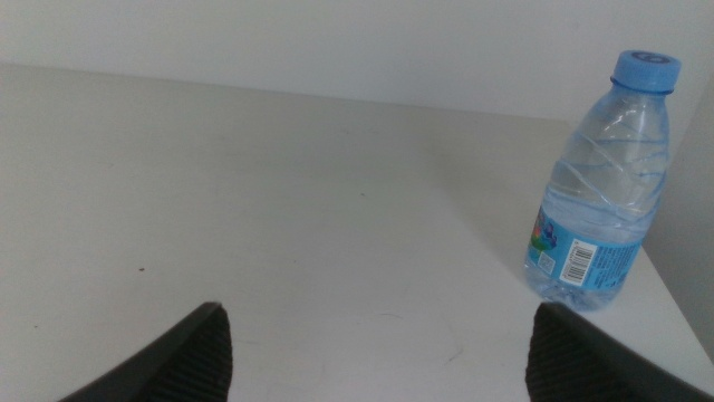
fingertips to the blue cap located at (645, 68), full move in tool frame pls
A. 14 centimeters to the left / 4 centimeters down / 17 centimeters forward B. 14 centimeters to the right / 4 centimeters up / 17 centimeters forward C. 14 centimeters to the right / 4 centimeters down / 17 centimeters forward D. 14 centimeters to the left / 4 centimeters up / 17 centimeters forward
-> B
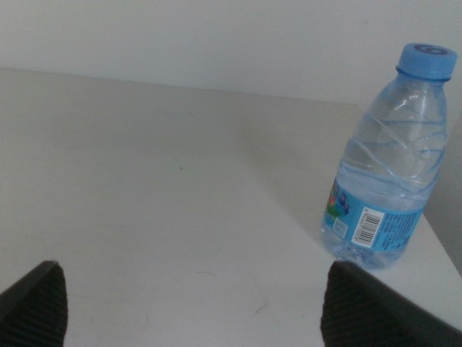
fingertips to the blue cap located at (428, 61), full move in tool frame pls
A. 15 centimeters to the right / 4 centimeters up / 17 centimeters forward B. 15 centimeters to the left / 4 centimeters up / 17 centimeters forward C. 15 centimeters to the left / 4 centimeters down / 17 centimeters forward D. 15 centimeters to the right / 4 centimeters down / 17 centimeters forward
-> A
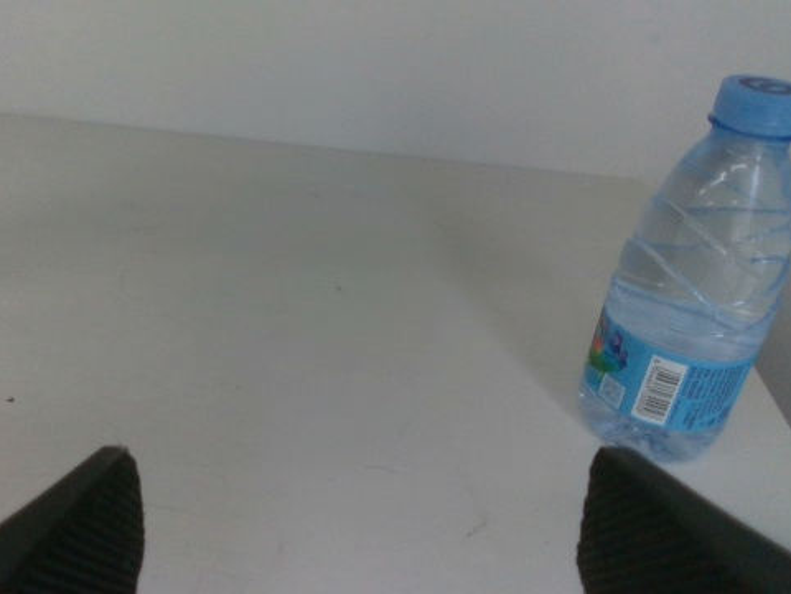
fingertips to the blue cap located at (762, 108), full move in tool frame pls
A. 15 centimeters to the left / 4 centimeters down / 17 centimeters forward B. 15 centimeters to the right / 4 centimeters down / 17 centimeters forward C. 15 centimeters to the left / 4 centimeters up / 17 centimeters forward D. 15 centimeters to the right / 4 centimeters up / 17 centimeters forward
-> D
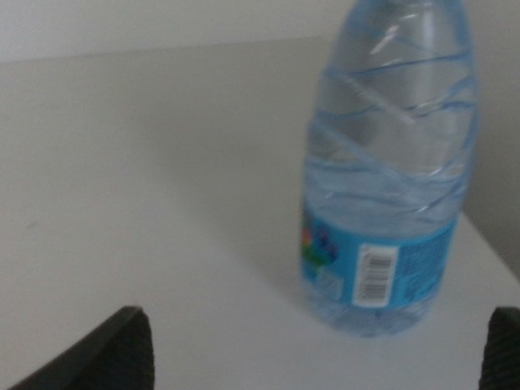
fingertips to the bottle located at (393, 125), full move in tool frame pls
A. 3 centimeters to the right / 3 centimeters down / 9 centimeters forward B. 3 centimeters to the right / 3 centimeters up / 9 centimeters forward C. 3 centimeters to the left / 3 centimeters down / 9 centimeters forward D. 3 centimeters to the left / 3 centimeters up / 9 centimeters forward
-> B
